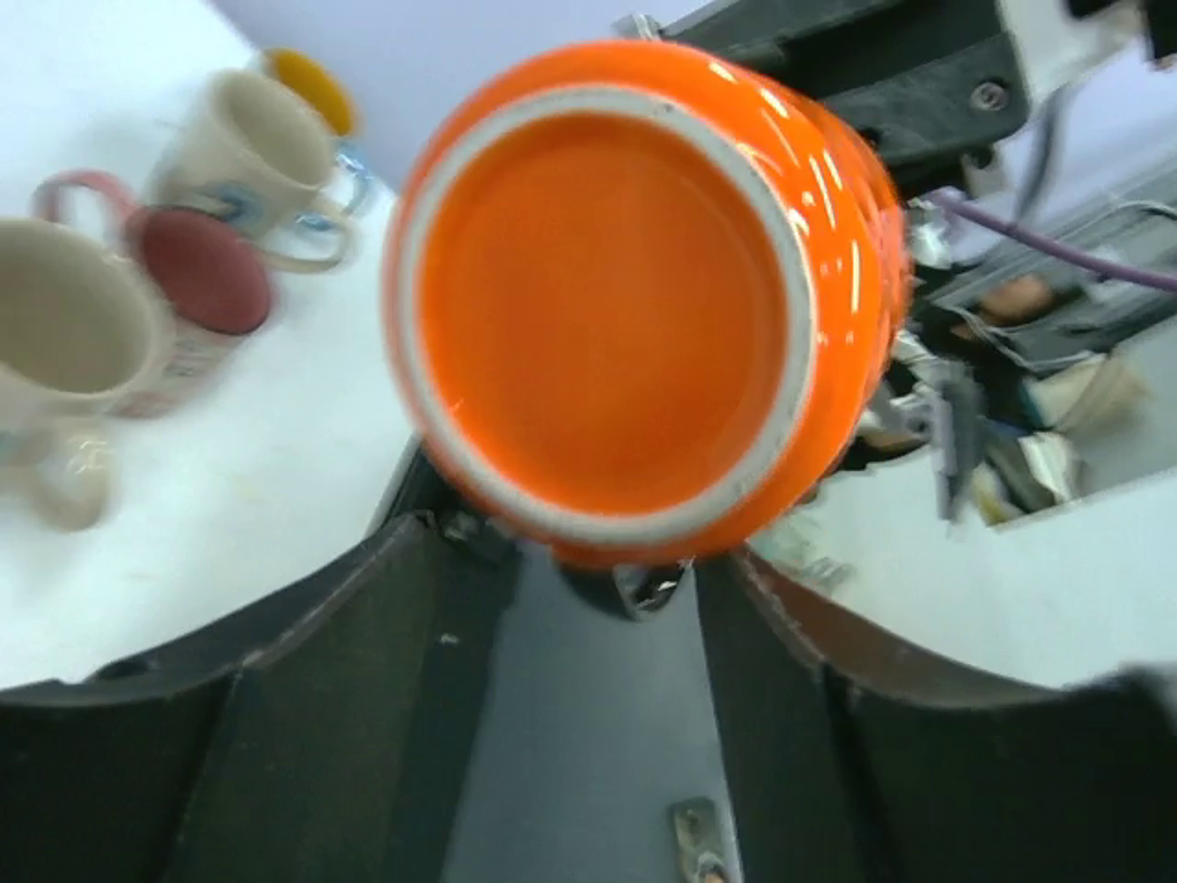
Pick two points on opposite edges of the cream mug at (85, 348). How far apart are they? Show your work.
Real span ≈ 13.8 cm
Edges: (85, 238), (85, 527)
Apparent span = 527 - 238 = 289 px
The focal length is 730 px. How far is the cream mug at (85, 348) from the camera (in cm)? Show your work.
Depth = focal length * real span / apparent span = 730 * 13.8 / 289 = 34.9 cm
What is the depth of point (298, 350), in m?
0.597
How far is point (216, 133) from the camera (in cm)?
44.7
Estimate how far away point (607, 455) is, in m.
0.112
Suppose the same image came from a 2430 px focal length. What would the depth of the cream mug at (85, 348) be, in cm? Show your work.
Depth = focal length * real span / apparent span = 2430 * 13.8 / 289 = 116.0 cm
